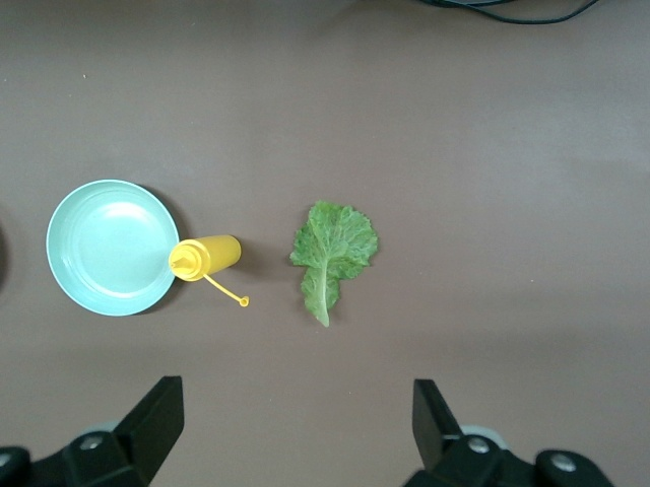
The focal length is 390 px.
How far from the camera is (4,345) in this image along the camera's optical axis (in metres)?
0.616

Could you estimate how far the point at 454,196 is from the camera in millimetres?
555

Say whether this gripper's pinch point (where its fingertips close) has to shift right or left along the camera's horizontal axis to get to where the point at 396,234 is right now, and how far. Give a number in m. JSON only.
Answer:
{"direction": "right", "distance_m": 0.110}

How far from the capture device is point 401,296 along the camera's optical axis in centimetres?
57.2

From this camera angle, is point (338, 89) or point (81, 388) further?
point (81, 388)

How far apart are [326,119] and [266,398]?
424 millimetres

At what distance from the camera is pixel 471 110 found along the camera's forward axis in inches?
21.41

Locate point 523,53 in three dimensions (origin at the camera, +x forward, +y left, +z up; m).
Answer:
(0.533, -0.268, 0.264)

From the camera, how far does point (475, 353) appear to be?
1.875ft

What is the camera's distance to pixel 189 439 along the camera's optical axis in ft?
2.002

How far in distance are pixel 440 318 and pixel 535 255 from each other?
161 millimetres

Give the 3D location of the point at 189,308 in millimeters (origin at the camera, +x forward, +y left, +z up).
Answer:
(593, 209, -96)

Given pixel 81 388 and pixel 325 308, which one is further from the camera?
pixel 81 388

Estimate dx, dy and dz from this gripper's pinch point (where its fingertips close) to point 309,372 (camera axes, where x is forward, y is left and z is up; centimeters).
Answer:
(42.6, 1.7, -13.2)

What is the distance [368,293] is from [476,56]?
36.4 cm

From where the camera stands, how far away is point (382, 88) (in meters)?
0.549

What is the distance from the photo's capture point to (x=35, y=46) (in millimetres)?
573

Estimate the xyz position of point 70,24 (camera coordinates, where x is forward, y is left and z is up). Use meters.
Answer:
(0.567, 0.374, 0.322)

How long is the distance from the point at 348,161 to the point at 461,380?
0.361 meters

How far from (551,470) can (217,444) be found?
618mm

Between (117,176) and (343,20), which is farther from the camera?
(117,176)

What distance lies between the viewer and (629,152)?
0.536 metres

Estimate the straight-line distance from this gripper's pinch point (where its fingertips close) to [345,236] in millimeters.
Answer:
400

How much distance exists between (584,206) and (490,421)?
340 mm

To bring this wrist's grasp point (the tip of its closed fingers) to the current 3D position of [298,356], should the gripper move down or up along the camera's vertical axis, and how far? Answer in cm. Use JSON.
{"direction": "down", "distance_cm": 10.7}
